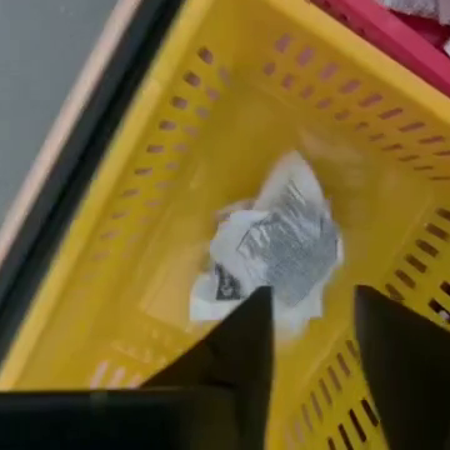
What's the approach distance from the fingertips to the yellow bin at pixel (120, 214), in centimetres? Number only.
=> 0.9
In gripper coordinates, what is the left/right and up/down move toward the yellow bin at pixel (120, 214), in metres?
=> left: 0.052 and up: 0.021
